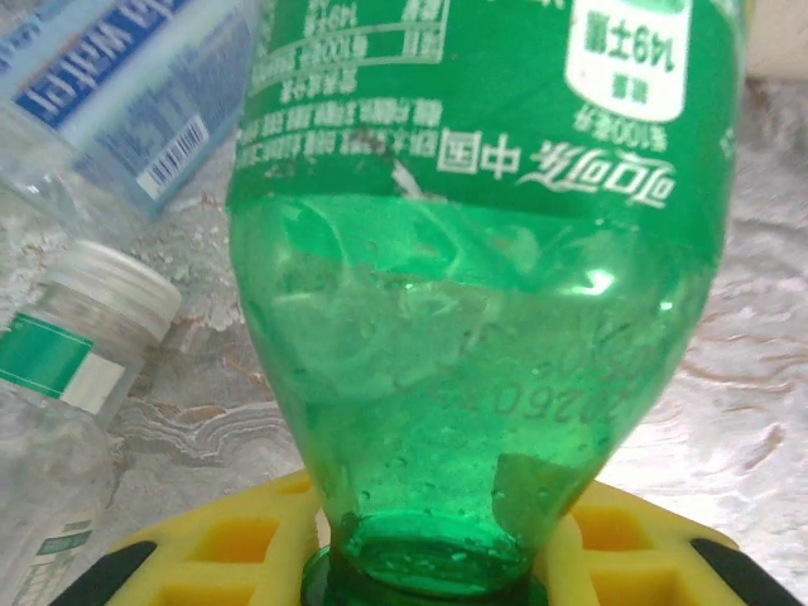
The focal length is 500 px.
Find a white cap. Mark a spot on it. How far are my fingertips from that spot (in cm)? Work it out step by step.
Where the fingertips would meet: pixel (417, 490), depth: about 9.3 cm
White cap: pixel (94, 270), depth: about 15.1 cm
Forward = object depth - fingertip depth = 15.1 - 9.3 = 5.8 cm
Right of the fingertips: about -9.9 cm
Down from the fingertips: about -4.5 cm
Total distance = sqrt(forward^2 + right^2 + down^2) = sqrt(5.8^2 + (-9.9)^2 + (-4.5)^2) = 12.3 cm
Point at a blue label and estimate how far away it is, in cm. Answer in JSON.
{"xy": [114, 38], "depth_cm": 15.3}
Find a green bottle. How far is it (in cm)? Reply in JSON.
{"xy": [481, 188], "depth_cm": 4.9}
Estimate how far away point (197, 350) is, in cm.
18.7
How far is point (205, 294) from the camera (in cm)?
19.2
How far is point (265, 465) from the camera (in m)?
0.178
